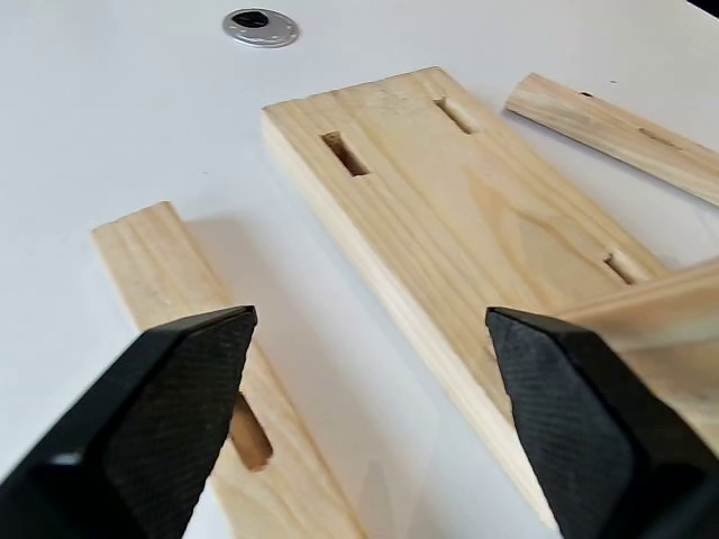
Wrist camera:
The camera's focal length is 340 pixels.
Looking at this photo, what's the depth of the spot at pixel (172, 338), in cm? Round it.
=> About 7 centimeters from the camera.
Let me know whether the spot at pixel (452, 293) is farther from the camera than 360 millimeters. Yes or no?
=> No
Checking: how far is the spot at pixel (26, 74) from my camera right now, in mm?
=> The spot at pixel (26, 74) sits about 217 millimeters away.
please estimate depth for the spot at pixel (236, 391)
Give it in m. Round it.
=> Roughly 0.09 meters from the viewpoint.
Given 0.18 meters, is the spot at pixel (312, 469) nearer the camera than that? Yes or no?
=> Yes
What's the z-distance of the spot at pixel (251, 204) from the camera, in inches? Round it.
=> Looks like 7 inches.
